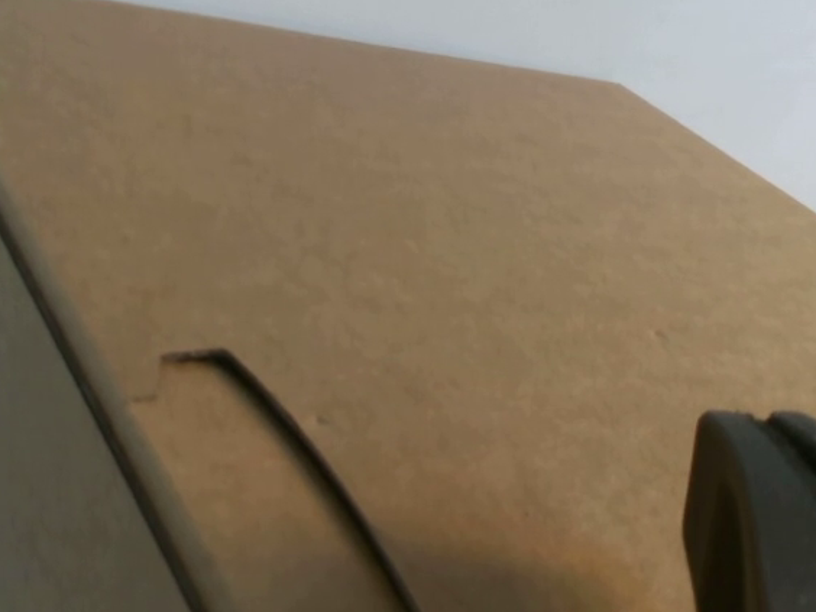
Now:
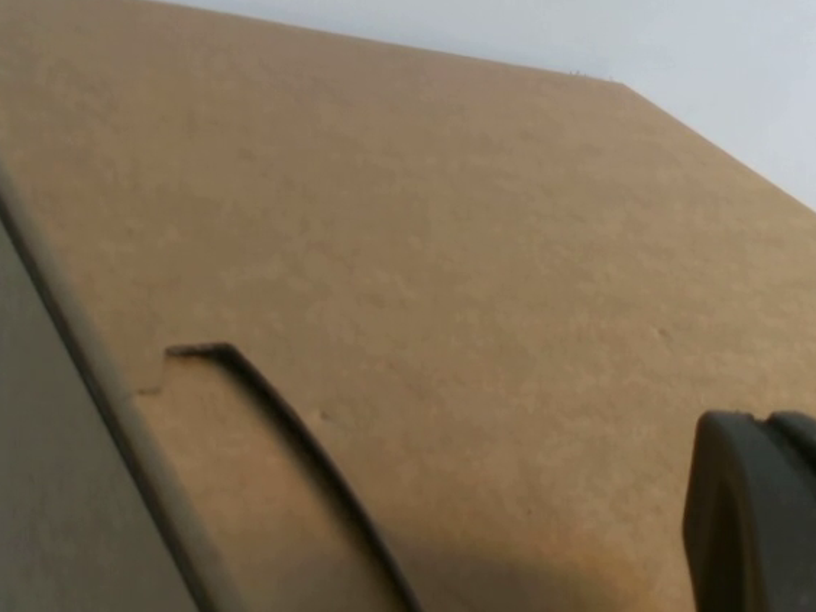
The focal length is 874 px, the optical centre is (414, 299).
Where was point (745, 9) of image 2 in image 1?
[746, 12]
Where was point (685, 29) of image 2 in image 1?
[685, 33]
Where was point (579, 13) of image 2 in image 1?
[579, 17]
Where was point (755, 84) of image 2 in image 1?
[756, 87]
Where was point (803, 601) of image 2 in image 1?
on the gripper
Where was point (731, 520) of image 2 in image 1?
on the gripper
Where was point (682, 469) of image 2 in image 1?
[681, 473]
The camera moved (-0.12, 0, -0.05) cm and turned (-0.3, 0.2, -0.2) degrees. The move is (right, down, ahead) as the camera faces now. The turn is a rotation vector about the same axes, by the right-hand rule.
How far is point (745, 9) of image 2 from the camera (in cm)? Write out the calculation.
Match in image 1: (746, 12)
Lens distortion: small
Corrected for the turn = (746, 12) rotated by (0.3, -0.2, 0.2) degrees = (744, 8)
Disparity in x = 744 - 745 = -1 px, too small to triangulate
Depth by eye ≈ 50.6 cm
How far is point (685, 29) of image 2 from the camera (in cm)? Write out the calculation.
Match in image 1: (685, 33)
Lens distortion: small
Corrected for the turn = (685, 33) rotated by (0.3, -0.2, 0.2) degrees = (683, 29)
Disparity in x = 683 - 685 = -2 px, too small to triangulate
Depth by eye ≈ 49.4 cm
